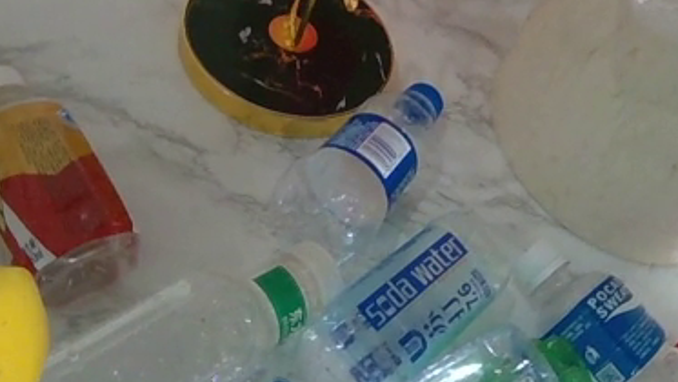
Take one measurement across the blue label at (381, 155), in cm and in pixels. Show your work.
Physical size ≈ 5.1 cm
Endpoints: (348, 124), (409, 180)
Apparent size = √((409 - 348)² + (180 - 124)²) = 83 px
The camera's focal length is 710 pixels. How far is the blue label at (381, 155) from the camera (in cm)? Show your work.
Distance from the camera = focal length × physical size / apparent size = 710 × 5.1 / 83 = 43.6 cm
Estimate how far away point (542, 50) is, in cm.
48.6
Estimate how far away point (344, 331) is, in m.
0.353
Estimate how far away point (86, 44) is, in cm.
46.8
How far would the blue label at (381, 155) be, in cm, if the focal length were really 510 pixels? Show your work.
Distance from the camera = focal length × physical size / apparent size = 510 × 5.1 / 83 = 31.3 cm
